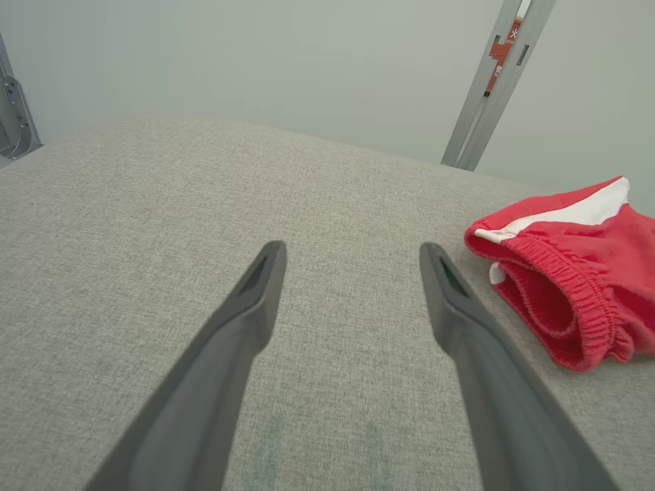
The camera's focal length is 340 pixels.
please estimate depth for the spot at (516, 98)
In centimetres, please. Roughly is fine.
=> 61 cm
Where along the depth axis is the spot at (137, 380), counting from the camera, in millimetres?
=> 166 mm
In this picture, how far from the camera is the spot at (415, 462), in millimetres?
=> 157 mm
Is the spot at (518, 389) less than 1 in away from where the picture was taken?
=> no
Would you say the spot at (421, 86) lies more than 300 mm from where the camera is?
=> yes
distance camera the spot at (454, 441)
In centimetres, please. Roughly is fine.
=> 16 cm
